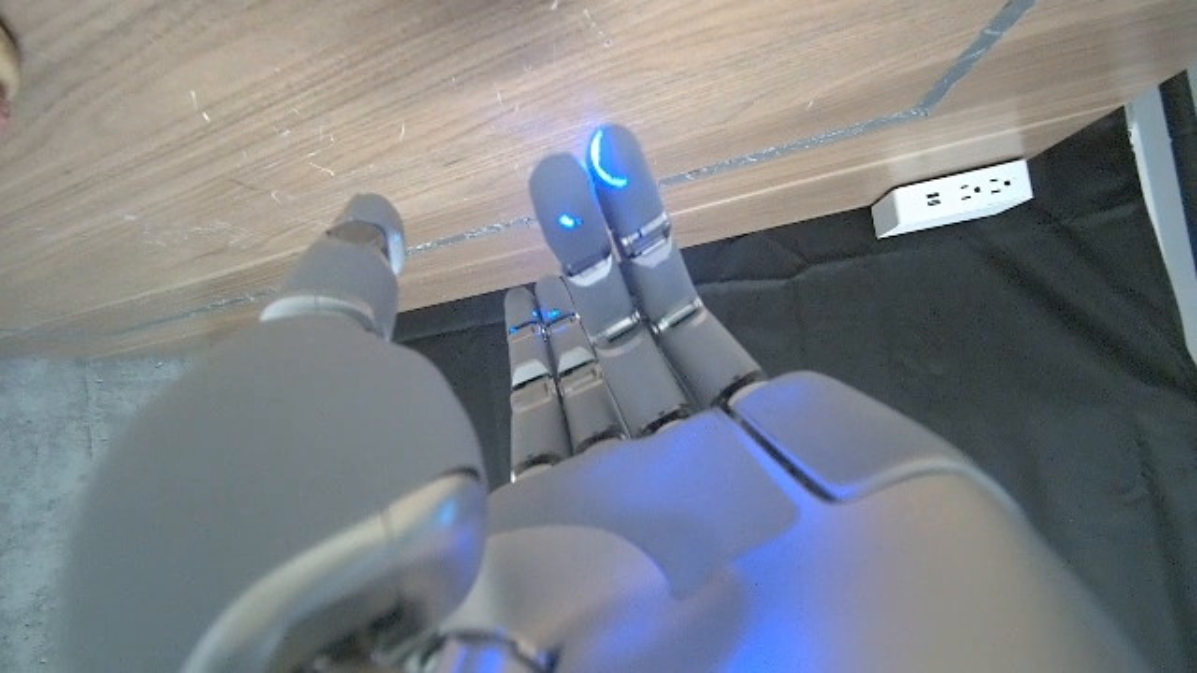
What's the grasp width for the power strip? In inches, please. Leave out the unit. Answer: 2.0
